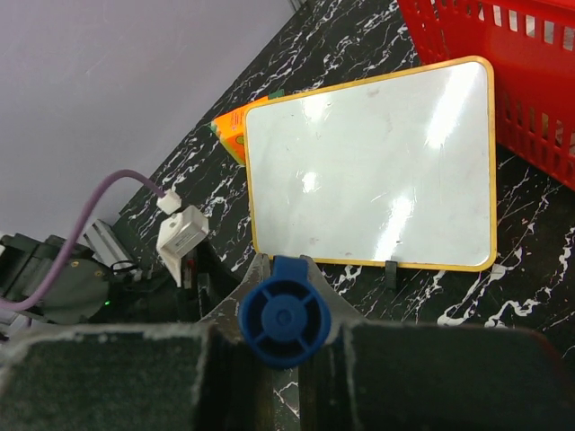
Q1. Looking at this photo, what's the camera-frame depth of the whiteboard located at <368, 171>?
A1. It's roughly 0.398 m from the lens.

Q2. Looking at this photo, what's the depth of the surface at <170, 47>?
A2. It's roughly 0.739 m from the lens.

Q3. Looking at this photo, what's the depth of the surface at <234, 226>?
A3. It's roughly 0.582 m from the lens.

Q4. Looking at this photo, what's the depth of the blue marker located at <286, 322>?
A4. It's roughly 0.067 m from the lens.

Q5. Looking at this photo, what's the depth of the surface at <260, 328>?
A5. It's roughly 0.069 m from the lens.

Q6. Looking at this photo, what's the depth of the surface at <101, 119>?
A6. It's roughly 0.709 m from the lens.

